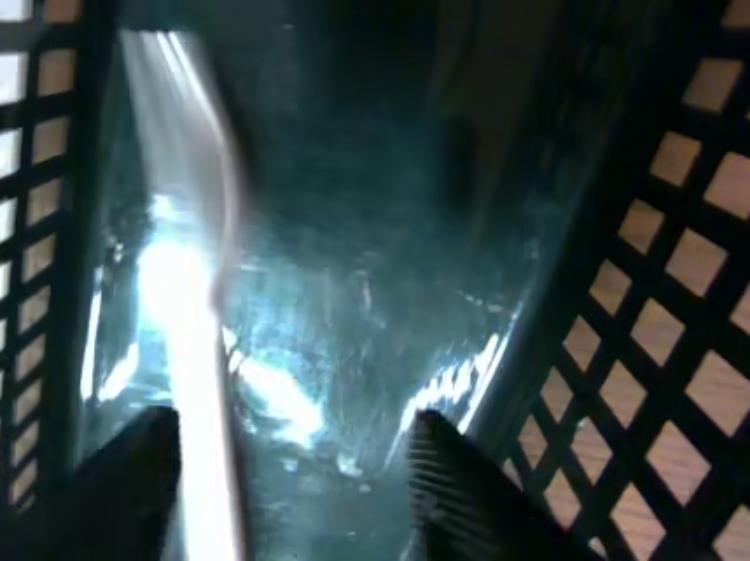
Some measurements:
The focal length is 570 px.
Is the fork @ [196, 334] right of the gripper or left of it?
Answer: left
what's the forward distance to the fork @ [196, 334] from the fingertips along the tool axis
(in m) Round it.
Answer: approximately 0.05 meters
